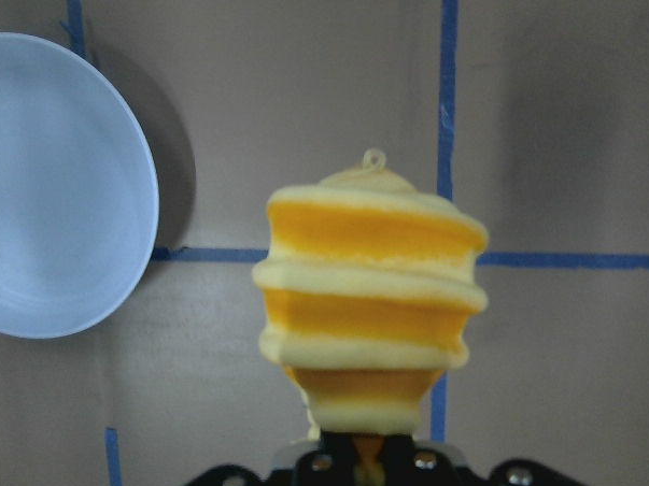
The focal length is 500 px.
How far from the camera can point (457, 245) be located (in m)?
0.134

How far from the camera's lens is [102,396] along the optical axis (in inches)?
14.96

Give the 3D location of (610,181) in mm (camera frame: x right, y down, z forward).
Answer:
(178, -38, 311)

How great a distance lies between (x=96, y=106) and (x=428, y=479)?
0.311 meters

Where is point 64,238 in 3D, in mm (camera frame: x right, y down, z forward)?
(-187, -3, 359)

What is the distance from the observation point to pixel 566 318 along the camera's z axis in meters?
0.330

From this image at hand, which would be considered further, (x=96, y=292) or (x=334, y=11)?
(x=96, y=292)

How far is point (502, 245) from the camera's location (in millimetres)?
326

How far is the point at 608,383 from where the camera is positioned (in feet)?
1.099

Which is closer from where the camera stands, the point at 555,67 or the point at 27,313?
the point at 555,67

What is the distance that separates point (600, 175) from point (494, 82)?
8.8 cm

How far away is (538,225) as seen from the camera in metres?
0.321

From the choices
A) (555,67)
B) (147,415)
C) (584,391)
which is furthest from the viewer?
(147,415)

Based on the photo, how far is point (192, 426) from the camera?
14.79 inches

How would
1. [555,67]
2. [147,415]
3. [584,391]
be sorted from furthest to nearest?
[147,415] > [584,391] > [555,67]

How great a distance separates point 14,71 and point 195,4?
13.0 centimetres

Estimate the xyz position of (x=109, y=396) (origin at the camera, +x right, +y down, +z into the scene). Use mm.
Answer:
(-163, 116, 379)

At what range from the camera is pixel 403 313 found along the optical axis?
12.7 cm

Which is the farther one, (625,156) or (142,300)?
(142,300)

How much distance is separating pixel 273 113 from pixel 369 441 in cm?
24.4

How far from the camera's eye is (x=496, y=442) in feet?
1.152

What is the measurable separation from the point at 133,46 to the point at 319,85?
12.6cm

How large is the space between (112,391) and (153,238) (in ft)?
0.459
